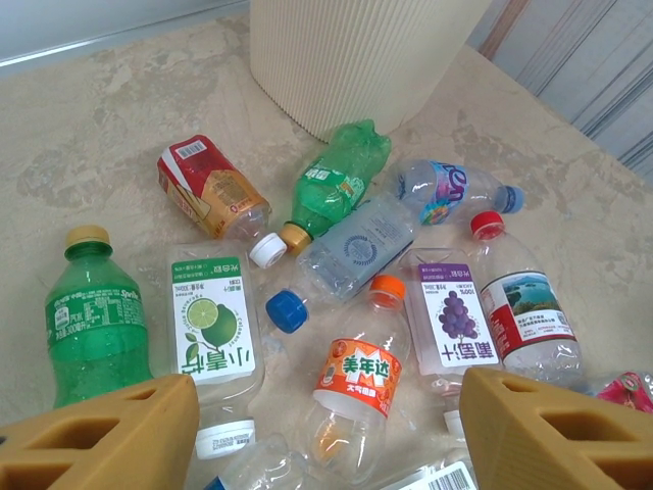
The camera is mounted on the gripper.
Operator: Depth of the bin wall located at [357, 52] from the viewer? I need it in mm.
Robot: approx. 356 mm
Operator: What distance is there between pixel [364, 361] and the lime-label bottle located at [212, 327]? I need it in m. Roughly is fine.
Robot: approx. 0.11 m
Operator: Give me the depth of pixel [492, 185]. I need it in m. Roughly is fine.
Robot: approx. 0.42 m
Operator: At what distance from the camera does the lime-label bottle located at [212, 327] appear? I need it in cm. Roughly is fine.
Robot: approx. 29 cm
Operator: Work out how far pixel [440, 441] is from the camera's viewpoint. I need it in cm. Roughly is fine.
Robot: approx. 33 cm
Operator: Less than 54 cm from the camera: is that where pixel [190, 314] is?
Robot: yes
